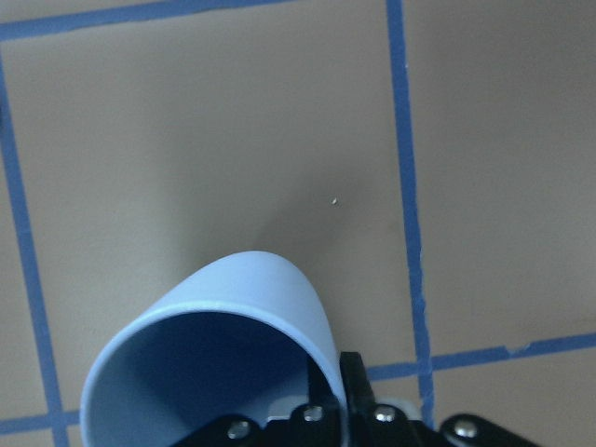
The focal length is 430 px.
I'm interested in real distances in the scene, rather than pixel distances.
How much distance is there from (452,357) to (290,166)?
167 mm

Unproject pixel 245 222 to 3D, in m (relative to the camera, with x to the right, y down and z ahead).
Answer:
(-0.037, 0.000, 0.277)

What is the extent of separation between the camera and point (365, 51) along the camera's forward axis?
0.883 ft

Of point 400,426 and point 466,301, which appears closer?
point 400,426

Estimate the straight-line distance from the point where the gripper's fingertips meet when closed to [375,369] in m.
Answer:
0.14

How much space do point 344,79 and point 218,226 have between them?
4.82 inches

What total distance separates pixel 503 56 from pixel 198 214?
0.22 meters

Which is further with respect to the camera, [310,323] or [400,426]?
[310,323]

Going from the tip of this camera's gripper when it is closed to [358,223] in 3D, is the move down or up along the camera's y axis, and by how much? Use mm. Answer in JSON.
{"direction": "up", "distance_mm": 58}

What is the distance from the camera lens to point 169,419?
16.6cm

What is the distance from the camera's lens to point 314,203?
27.7 cm

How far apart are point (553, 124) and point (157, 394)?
0.906ft

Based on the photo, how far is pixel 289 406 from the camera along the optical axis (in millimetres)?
171

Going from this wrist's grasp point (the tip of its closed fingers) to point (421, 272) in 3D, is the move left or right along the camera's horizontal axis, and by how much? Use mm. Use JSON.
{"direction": "right", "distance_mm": 66}

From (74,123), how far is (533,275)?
31.1 centimetres

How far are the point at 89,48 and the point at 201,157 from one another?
9.5 centimetres

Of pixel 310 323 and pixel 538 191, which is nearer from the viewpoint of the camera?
pixel 310 323

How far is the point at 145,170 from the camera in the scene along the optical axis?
273 mm

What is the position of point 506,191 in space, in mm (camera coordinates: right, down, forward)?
(132, -20, 279)

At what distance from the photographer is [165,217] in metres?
0.28

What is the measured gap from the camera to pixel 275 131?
27.2 centimetres

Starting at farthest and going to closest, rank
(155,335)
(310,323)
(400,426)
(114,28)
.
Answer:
(114,28) > (155,335) > (310,323) > (400,426)

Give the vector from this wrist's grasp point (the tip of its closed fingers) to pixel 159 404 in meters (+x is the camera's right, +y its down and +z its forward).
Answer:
(-0.067, 0.012, 0.006)

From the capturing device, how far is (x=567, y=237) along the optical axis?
0.930 feet

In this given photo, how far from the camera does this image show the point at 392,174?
0.907 ft

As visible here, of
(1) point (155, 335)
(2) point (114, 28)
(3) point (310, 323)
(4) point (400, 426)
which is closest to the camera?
(4) point (400, 426)

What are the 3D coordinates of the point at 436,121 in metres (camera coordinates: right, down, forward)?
(0.085, -0.064, 0.274)
